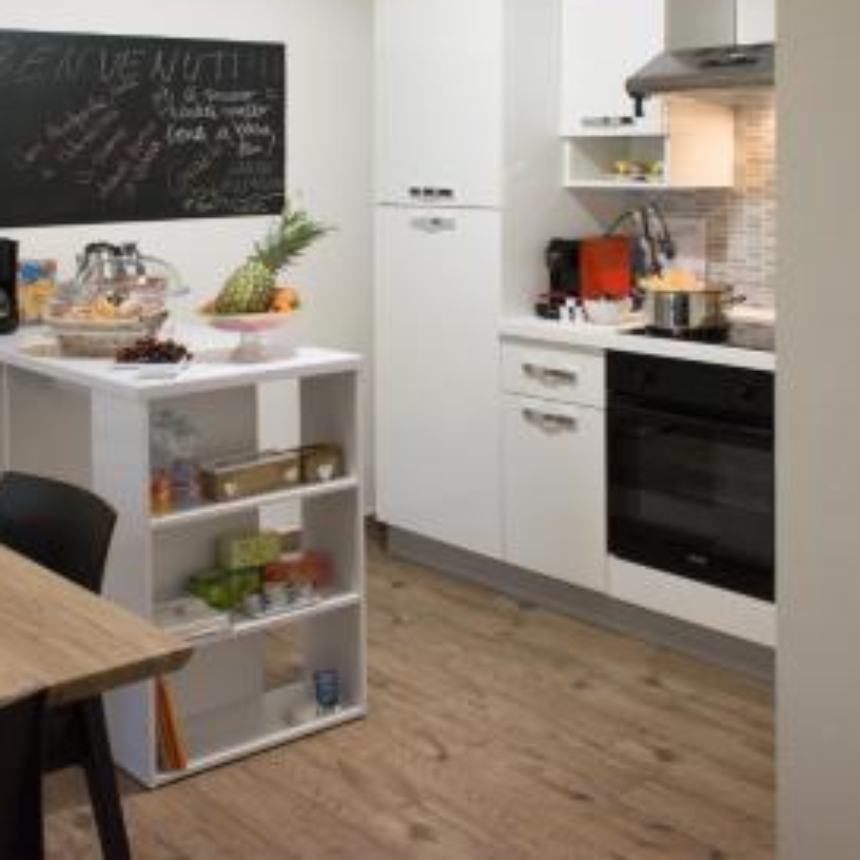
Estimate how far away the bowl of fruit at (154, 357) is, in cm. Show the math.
Edge pixels: (116, 357), (193, 357)
True size ≈ 18.2 cm
Size in the image = 193 - 116 = 77 px
Focal length ≈ 1480 px
Distance from the camera = focal length · true size / size in the image = 1480 · 18.2 / 77 = 349.8 cm
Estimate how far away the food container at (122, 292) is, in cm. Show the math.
Edge pixels: (52, 298), (175, 298)
True size ≈ 31.3 cm
Size in the image = 175 - 52 = 123 px
Distance from the camera = focal length · true size / size in the image = 1480 · 31.3 / 123 = 376.6 cm
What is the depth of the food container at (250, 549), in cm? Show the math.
Edge pixels: (216, 552), (283, 546)
True size ≈ 16.8 cm
Size in the image = √((283 - 216)² + (552 - 546)²) = 67 px
Distance from the camera = focal length · true size / size in the image = 1480 · 16.8 / 67 = 371.1 cm
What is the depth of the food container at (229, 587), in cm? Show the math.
Edge pixels: (186, 589), (263, 588)
True size ≈ 18.9 cm
Size in the image = √((263 - 186)² + (589 - 588)²) = 77 px
Distance from the camera = focal length · true size / size in the image = 1480 · 18.9 / 77 = 363.3 cm
